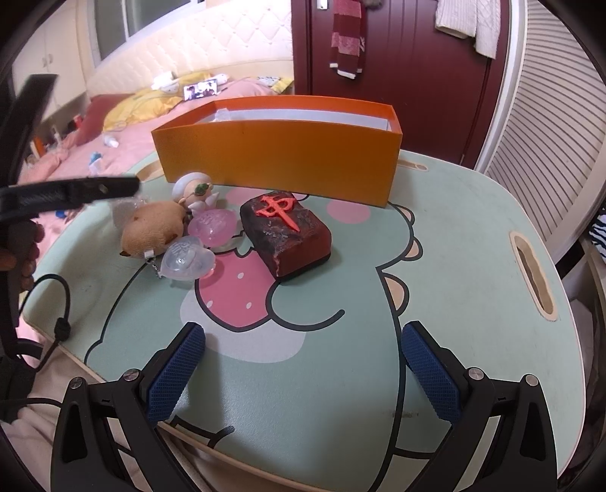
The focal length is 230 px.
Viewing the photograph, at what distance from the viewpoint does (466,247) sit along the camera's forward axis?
0.159 m

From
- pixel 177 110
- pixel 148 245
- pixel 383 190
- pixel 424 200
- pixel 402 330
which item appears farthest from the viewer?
pixel 177 110

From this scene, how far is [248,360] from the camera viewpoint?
107mm

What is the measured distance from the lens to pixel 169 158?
204 mm

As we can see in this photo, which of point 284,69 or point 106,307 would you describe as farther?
point 284,69

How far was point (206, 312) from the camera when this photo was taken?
126 mm

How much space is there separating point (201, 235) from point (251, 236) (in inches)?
1.46

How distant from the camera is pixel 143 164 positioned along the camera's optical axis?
28.8cm

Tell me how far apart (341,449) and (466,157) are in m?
1.058

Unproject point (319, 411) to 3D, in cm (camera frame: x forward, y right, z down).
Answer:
(9.0, 0.8, 7.1)

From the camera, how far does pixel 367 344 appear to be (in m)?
0.112

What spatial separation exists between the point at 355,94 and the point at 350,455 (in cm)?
99.8

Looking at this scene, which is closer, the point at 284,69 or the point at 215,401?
the point at 215,401

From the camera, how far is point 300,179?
0.621 ft

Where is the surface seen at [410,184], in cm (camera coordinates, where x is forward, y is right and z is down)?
(22.0, 11.4, -7.8)

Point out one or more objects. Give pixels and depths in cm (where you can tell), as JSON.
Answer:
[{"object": "plush", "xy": [153, 227], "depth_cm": 13.3}, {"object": "dark red door", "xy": [398, 75], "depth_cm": 60.9}, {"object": "doll", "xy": [195, 191], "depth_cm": 15.6}, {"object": "slatted door", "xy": [561, 113]}, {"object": "dark block", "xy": [290, 232], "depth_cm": 12.8}]

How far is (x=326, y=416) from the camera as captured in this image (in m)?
0.088

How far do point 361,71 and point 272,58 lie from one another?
365 millimetres
